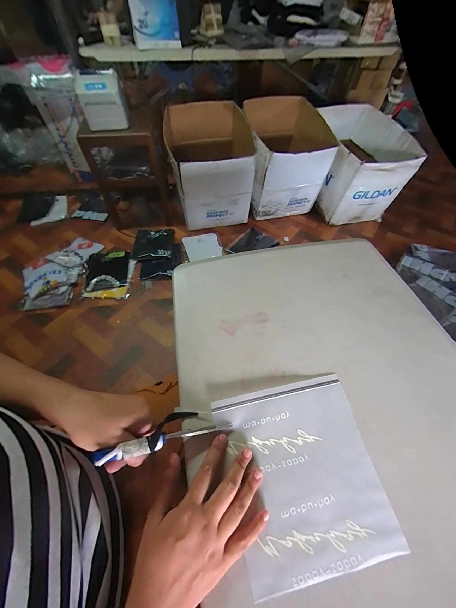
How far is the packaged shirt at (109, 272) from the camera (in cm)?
121.7
